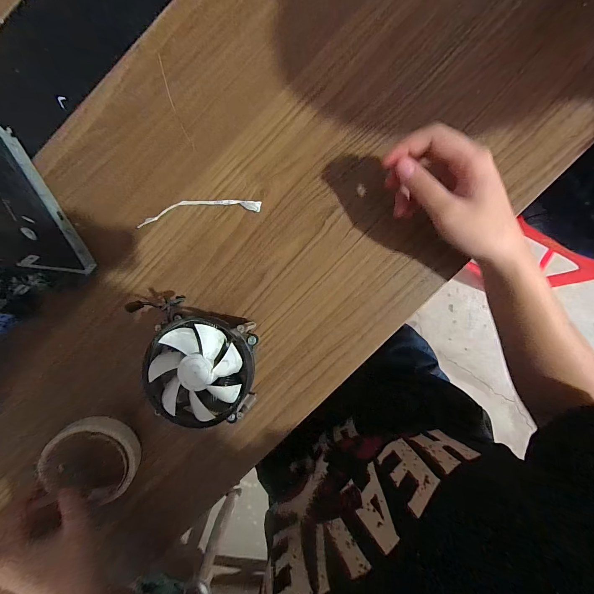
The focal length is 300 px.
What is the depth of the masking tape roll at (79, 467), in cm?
31.3
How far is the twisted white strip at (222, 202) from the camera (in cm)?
32.5
